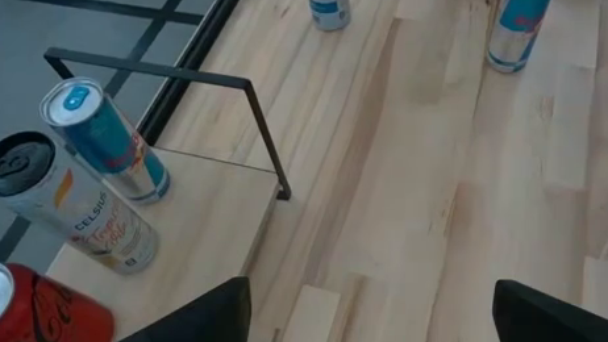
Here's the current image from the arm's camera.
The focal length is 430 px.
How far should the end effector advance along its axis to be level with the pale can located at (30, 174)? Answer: Approx. 19.0 centimeters.
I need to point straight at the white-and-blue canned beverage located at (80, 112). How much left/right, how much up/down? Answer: Left 22.7 centimeters and up 2.7 centimeters.
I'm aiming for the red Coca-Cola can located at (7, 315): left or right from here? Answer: Left.
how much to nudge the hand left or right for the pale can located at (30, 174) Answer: Left 22.9 centimeters.
